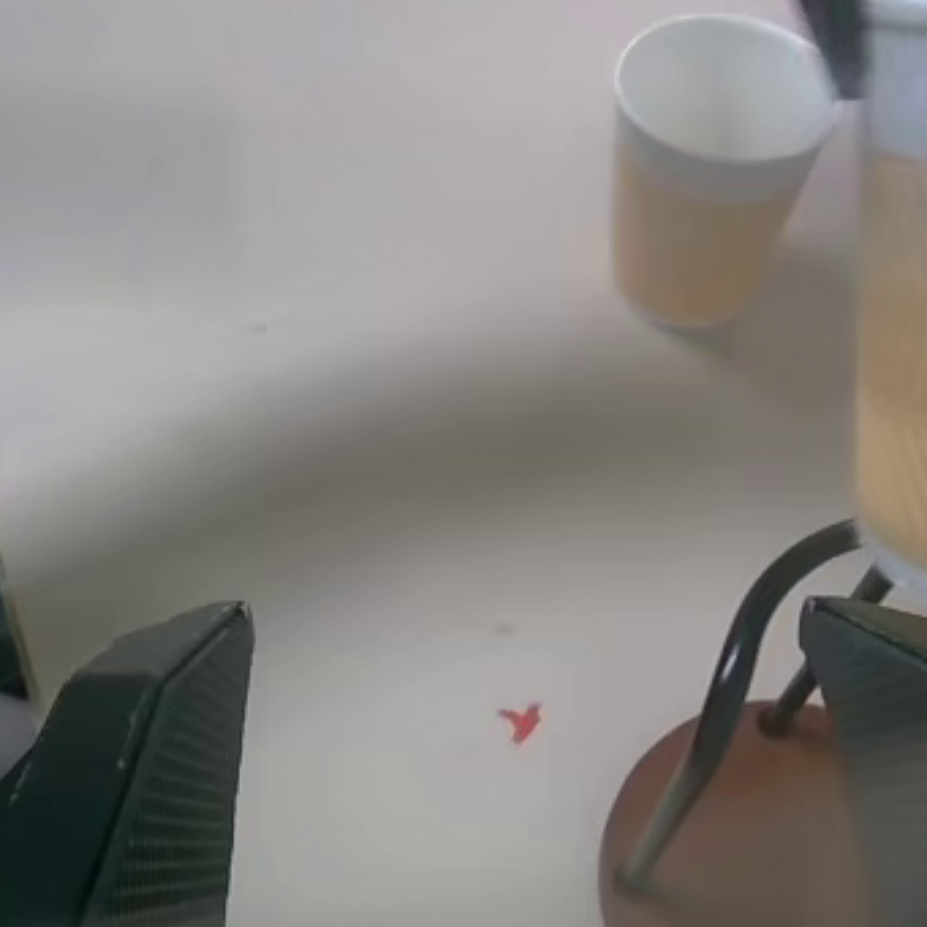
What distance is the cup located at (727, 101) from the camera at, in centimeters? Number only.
35.0
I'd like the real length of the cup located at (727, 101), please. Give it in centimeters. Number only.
10.1
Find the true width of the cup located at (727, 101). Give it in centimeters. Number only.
6.0
